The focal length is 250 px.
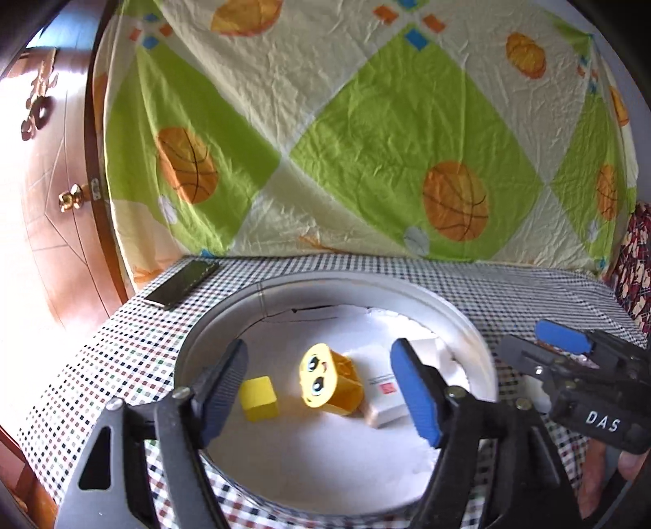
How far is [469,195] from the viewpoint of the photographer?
1.264 ft

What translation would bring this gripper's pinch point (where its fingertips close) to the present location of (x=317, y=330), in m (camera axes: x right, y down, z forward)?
(0.000, 0.028, 0.168)

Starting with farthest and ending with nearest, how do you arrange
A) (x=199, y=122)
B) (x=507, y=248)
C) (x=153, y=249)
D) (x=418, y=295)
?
(x=153, y=249) → (x=507, y=248) → (x=199, y=122) → (x=418, y=295)

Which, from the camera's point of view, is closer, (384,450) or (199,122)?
(384,450)

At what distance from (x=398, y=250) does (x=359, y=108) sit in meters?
0.28

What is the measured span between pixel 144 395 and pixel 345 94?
50.1 cm

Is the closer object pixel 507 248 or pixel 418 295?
pixel 418 295

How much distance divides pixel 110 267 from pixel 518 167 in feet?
3.21

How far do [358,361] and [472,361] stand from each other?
0.11 metres

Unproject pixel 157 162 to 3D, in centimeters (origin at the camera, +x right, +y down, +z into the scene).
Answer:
(-32.6, -23.4, 38.8)

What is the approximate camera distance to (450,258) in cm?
47.5

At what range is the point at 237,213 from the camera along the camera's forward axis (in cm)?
44.7

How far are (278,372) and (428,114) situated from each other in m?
0.44

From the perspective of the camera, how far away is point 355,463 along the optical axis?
15.4cm

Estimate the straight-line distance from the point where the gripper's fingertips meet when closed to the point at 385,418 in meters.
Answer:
0.11

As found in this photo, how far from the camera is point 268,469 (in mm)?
149

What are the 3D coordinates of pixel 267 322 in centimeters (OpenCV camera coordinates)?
(-6.3, 5.4, 30.2)

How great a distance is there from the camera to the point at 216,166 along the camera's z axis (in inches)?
15.83

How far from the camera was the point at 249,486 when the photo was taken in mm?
134

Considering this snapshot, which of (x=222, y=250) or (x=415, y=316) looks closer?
(x=415, y=316)

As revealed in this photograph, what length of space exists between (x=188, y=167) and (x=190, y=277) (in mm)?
211

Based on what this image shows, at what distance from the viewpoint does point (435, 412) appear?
0.07 meters

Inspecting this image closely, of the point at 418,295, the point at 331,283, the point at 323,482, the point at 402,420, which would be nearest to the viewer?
the point at 323,482

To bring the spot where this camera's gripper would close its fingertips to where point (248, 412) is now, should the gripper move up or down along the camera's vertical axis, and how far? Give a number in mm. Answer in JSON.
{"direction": "down", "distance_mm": 76}

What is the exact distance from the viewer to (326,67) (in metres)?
0.30

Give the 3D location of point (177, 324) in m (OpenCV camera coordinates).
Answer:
(-0.201, 0.066, 0.310)

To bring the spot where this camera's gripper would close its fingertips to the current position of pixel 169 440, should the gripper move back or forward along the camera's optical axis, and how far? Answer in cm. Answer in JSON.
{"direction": "back", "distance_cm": 8.1}
